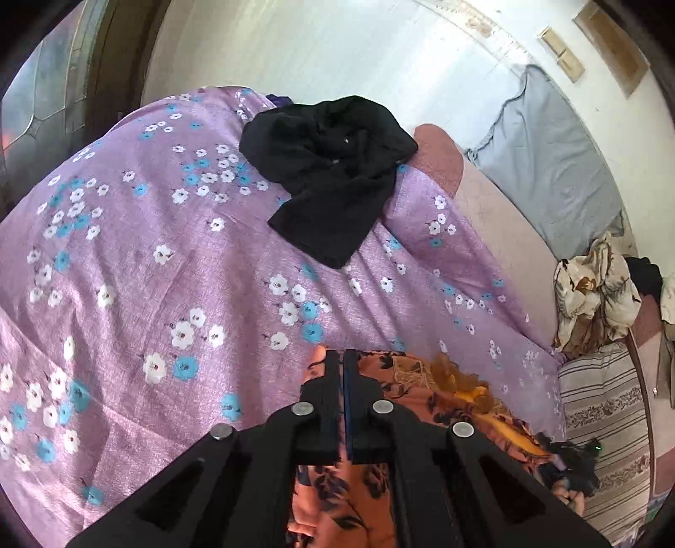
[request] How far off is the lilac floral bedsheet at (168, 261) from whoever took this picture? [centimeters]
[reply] About 22.9 centimeters.
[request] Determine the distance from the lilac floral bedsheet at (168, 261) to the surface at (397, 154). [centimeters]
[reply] About 41.4 centimeters.
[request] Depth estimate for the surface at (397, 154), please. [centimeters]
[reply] About 42.5 centimeters.
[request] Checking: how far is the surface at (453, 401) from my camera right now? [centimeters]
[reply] About 25.9 centimeters.
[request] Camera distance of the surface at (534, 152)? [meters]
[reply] About 0.424 meters.
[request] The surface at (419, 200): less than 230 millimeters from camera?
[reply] No.
